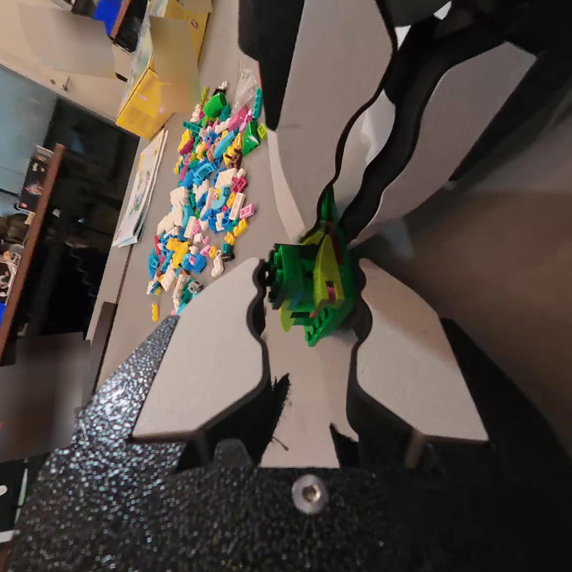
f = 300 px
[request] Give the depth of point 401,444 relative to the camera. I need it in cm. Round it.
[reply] Roughly 6 cm.
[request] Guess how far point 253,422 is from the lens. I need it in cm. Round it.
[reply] About 7 cm from the camera.
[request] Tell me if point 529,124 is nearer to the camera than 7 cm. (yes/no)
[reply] No.
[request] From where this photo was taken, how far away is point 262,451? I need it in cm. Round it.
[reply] Roughly 18 cm.
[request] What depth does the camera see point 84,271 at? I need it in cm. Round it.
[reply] Roughly 157 cm from the viewpoint.
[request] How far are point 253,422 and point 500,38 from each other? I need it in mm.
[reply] It comes to 119 mm.
